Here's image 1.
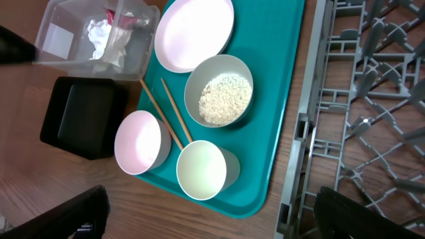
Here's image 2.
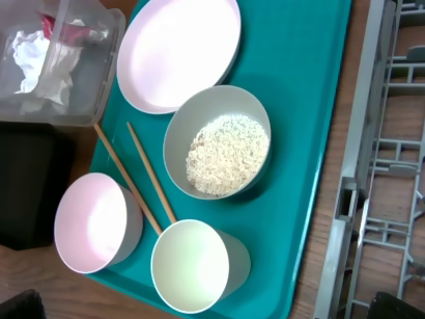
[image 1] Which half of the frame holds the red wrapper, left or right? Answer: Left.
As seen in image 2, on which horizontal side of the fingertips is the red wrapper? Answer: Left.
